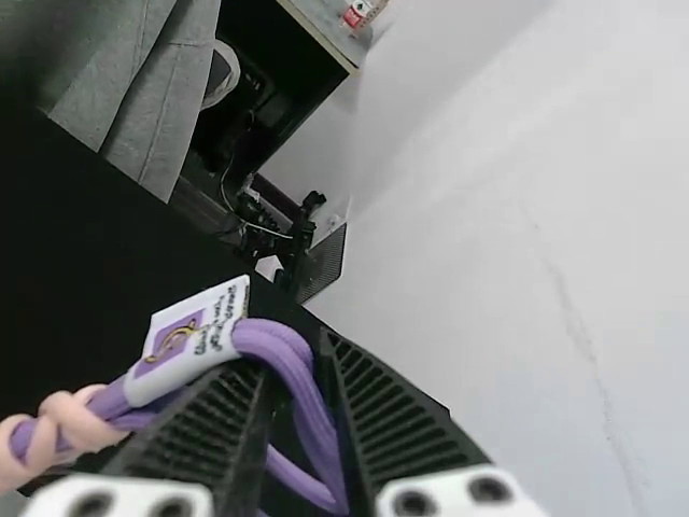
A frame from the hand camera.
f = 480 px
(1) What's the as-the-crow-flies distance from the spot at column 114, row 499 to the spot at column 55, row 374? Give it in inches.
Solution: About 14.1 inches.
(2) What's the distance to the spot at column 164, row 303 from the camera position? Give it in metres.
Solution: About 0.473 metres.
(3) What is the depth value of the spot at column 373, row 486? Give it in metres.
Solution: About 0.082 metres.
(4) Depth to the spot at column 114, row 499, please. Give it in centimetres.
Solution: About 7.4 centimetres.
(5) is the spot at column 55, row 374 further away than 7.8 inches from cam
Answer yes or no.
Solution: Yes.
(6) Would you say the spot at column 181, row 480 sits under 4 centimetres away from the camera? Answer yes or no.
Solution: No.
